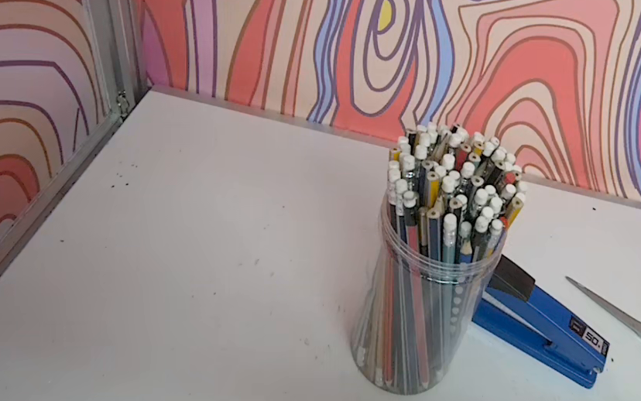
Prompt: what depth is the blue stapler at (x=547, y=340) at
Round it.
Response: 0.42 m

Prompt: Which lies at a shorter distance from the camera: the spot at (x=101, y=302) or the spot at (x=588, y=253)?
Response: the spot at (x=101, y=302)

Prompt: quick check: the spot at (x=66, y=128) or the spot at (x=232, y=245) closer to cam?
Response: the spot at (x=232, y=245)

